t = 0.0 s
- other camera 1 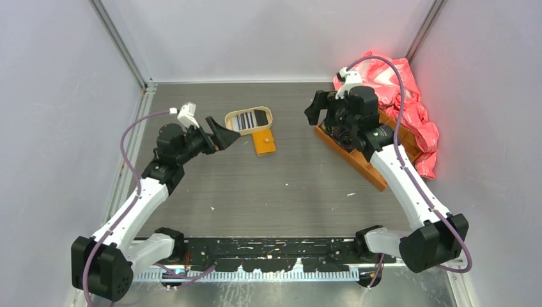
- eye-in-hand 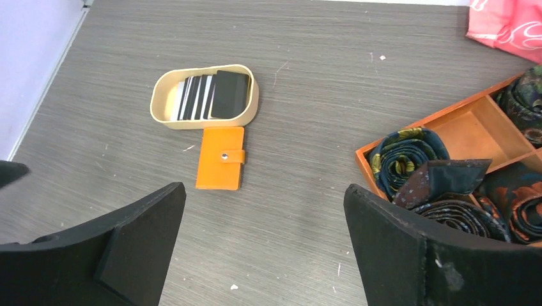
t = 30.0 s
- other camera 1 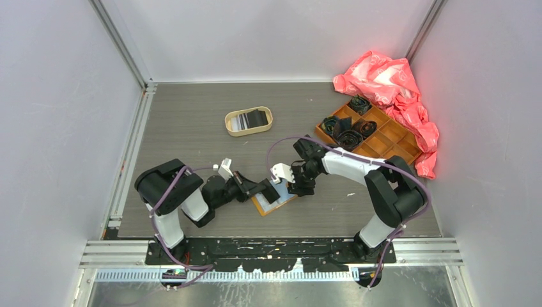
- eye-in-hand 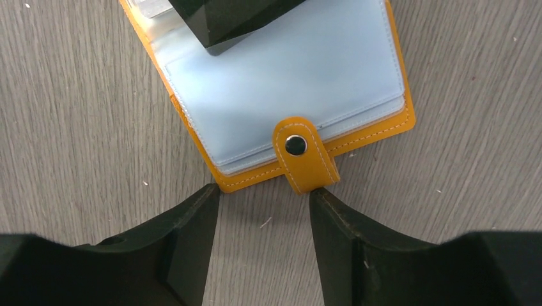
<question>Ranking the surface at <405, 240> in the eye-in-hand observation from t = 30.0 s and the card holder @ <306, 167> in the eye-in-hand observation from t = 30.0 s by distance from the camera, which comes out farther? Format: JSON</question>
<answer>{"estimate": "card holder @ <306, 167> in the eye-in-hand observation from t = 30.0 s"}</answer>
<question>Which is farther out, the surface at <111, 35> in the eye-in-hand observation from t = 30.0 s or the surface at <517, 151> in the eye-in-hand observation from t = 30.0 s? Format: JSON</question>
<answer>{"estimate": "surface at <517, 151> in the eye-in-hand observation from t = 30.0 s"}</answer>
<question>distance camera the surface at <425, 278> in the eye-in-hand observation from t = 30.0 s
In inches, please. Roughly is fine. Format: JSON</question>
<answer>{"estimate_in": 2}</answer>
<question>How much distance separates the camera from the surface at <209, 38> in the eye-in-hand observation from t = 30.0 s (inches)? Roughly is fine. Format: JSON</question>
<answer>{"estimate_in": 4}</answer>
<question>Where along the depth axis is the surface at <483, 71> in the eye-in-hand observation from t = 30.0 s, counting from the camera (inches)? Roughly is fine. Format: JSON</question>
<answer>{"estimate_in": 5}</answer>
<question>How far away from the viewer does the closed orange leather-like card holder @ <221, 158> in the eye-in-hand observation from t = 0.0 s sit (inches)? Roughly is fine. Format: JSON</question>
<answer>{"estimate_in": 17}</answer>
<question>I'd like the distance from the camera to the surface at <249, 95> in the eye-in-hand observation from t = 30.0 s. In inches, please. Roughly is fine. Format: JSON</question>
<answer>{"estimate_in": 5}</answer>
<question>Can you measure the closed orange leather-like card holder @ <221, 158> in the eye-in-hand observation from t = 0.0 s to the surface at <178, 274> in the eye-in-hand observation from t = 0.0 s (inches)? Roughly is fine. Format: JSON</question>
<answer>{"estimate_in": 8}</answer>
